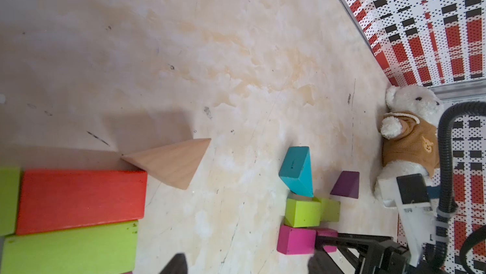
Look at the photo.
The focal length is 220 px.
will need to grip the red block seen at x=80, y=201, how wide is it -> approximately 2.9 cm
